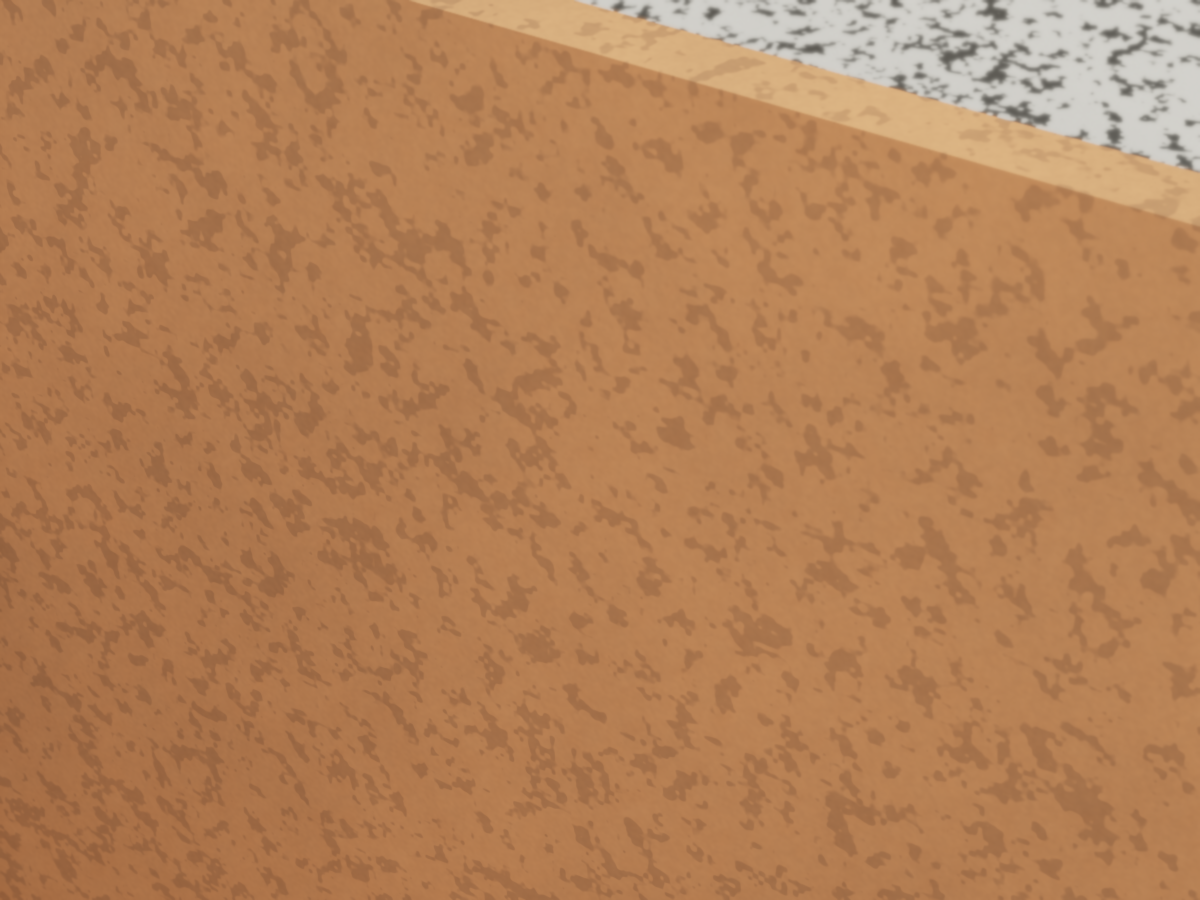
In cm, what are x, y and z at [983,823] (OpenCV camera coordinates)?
(3.6, 3.5, 25.2)

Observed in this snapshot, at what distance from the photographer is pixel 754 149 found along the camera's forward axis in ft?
0.741

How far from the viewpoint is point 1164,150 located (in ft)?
1.823

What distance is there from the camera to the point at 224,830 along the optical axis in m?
0.328

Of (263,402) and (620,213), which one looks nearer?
(620,213)

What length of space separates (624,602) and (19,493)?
8.8 cm

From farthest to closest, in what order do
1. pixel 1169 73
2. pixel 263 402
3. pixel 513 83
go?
pixel 1169 73
pixel 263 402
pixel 513 83

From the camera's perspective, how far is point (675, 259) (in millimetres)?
237

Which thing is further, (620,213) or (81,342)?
(81,342)

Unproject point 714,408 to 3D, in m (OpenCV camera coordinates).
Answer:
(0.010, -0.004, 0.244)

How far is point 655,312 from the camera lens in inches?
9.53

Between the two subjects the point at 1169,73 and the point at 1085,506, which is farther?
the point at 1169,73

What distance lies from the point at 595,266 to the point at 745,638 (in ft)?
0.132

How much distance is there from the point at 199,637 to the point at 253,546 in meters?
0.020

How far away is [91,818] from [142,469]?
0.066m

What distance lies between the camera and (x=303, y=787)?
0.313 m

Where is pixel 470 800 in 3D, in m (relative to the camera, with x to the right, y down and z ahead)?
(-0.014, 0.039, 0.296)

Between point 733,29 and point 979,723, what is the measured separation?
1.240 ft

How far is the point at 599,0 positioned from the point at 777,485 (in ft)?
1.273

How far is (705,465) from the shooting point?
24.9 cm

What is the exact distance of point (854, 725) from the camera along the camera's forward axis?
0.255m

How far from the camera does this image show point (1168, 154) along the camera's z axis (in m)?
0.554

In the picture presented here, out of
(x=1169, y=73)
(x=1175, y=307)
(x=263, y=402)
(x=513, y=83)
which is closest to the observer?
(x=1175, y=307)
